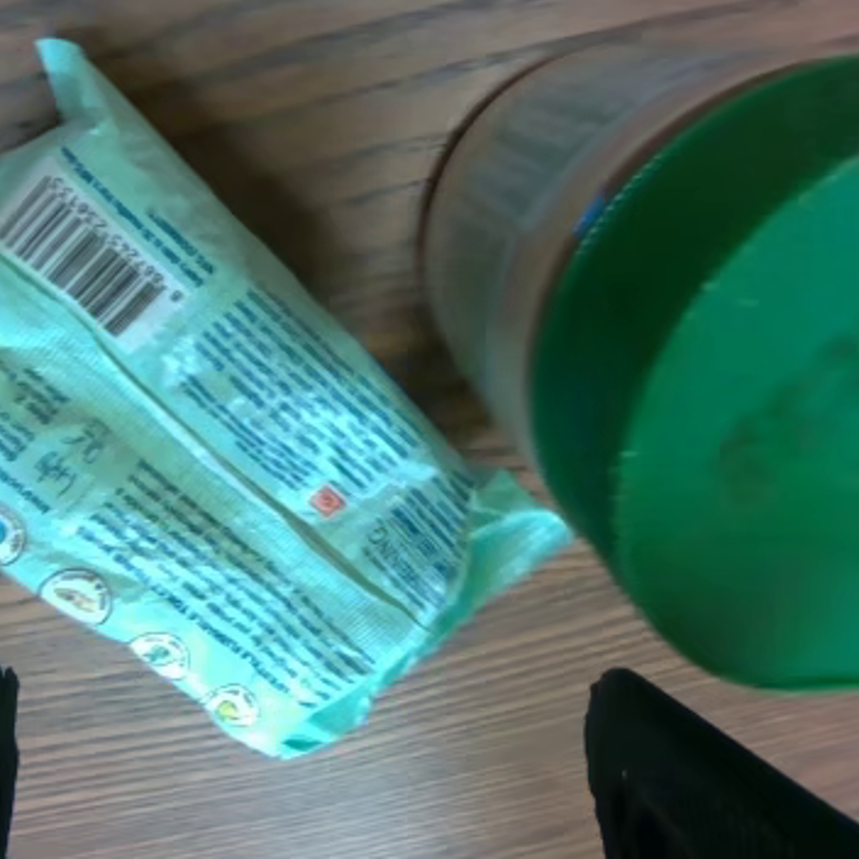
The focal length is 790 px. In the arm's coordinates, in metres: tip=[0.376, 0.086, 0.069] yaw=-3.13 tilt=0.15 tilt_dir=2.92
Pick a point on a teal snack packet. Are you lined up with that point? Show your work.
Teal snack packet: pixel (150, 445)
Where the gripper would land: (284, 501)
Offset right in the picture ≈ -0.022 m
Offset up in the picture ≈ 0.010 m
Picture right, in the arm's axes = (cos(yaw), sin(yaw)) = (cos(-3.13), sin(-3.13)) = (-1.000, -0.012)
Picture up, in the arm's axes = (-sin(yaw), cos(yaw)) = (0.012, -1.000)
Move = offset right × picture right + offset up × picture up = -0.022 × (-1.000, -0.012) + 0.010 × (0.012, -1.000) = (0.022, -0.010) m
New position = tip + move = (0.376, 0.086) + (0.022, -0.010) = (0.398, 0.076) m
Distance to move = √(0.022² + (-0.010)²) = 0.024 m
Lined up (within 0.02 m)? 0.024 ≥ 0.02, so no
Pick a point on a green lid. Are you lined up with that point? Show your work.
Green lid: pixel (821, 372)
Where the gripper would land: (284, 501)
Offset right in the picture ≈ 0.044 m
Offset up in the picture ≈ 0.045 m
Picture right, in the arm's axes = (cos(yaw), sin(yaw)) = (cos(-3.13), sin(-3.13)) = (-1.000, -0.012)
Picture up, in the arm's axes = (-sin(yaw), cos(yaw)) = (0.012, -1.000)
Move = offset right × picture right + offset up × picture up = 0.044 × (-1.000, -0.012) + 0.045 × (0.012, -1.000) = (-0.043, -0.046) m
New position = tip + move = (0.376, 0.086) + (-0.043, -0.046) = (0.333, 0.040) m
Distance to move = √((-0.043)² + (-0.046)²) = 0.063 m
Lined up (within 0.02 m)? 0.063 ≥ 0.02, so no
